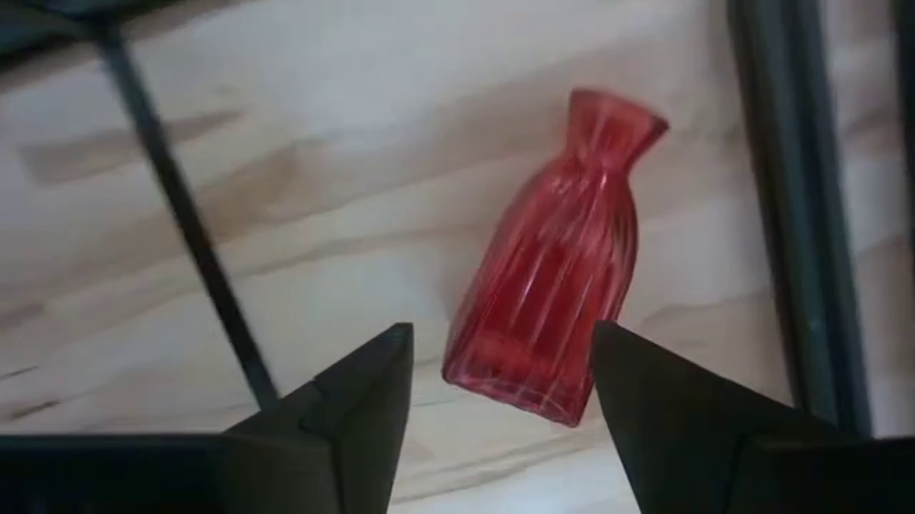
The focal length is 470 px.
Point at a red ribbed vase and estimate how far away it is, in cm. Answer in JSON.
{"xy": [551, 279], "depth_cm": 15.7}
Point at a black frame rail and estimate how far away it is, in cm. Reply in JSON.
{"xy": [802, 214], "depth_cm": 17.4}
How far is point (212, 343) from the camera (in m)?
0.221
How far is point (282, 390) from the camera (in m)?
0.225
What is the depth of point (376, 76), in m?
0.187
